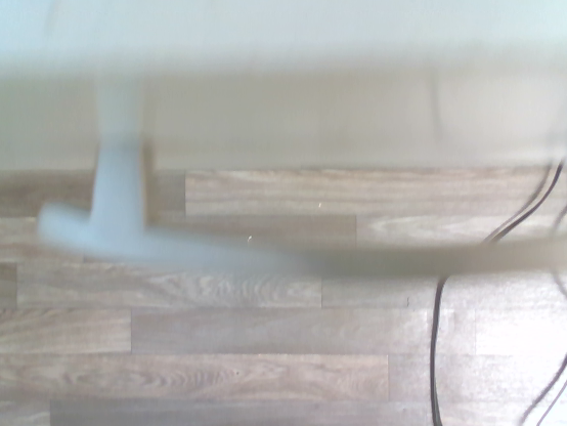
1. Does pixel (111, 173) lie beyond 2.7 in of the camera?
Yep
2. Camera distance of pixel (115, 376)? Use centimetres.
89.1 cm
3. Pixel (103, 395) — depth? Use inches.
35.1 in
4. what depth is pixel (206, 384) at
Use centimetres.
88.5 cm
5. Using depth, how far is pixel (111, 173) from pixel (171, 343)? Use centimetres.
79.6 cm
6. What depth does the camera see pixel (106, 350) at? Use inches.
35.1 in
